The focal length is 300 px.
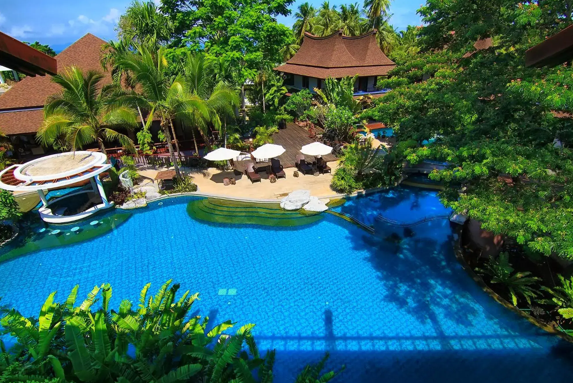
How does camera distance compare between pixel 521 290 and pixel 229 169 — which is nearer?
pixel 521 290

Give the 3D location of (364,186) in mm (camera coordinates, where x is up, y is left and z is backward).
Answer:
(279, -4095, -15614)

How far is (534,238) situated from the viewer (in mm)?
6779

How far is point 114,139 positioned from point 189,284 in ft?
51.4

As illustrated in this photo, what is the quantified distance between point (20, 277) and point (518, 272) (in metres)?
16.6

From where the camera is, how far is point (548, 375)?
282 inches

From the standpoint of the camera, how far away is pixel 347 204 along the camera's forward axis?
14.6 meters

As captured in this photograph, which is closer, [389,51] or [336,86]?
[336,86]

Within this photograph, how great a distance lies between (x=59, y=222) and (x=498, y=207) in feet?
54.6

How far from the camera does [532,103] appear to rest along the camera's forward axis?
285 inches

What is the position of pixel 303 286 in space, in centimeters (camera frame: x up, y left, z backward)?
(-315, -57, -992)

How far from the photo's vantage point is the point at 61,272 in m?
10.8

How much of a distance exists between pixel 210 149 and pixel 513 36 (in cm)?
1575

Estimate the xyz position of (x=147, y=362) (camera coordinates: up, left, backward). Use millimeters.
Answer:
(-3034, 2477, -5308)

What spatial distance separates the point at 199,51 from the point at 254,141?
692cm

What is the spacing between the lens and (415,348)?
795 centimetres

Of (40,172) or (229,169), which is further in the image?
(229,169)

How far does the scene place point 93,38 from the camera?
21.4 m

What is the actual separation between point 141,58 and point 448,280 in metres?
15.6

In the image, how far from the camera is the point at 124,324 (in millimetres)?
5672

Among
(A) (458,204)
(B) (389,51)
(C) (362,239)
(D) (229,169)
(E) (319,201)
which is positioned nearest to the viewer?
(A) (458,204)

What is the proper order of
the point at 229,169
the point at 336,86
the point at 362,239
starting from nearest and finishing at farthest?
the point at 362,239 → the point at 229,169 → the point at 336,86

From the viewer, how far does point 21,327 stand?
17.2 feet
